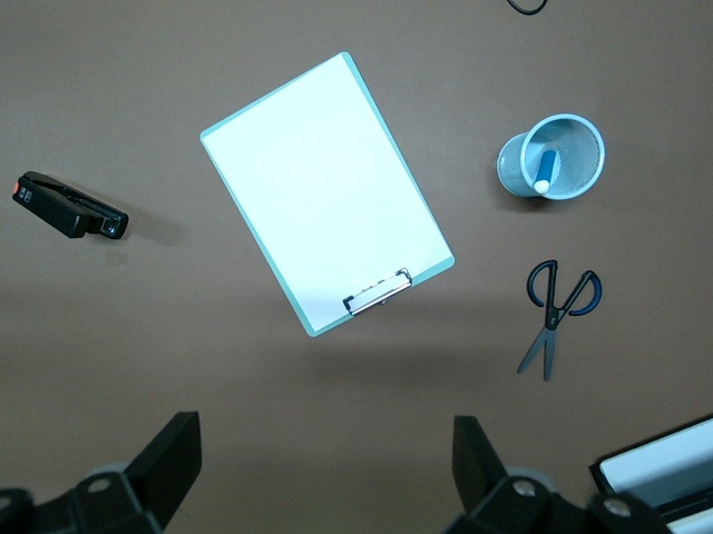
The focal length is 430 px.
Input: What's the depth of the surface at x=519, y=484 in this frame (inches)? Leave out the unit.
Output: 4.2
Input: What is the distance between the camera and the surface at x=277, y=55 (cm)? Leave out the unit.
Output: 55.0
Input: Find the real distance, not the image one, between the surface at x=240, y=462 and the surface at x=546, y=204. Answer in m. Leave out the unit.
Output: 0.554
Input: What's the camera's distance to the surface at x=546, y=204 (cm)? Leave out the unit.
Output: 55.7
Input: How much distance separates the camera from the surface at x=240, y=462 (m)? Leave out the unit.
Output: 0.617
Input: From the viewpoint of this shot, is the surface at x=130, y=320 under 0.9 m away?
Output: yes
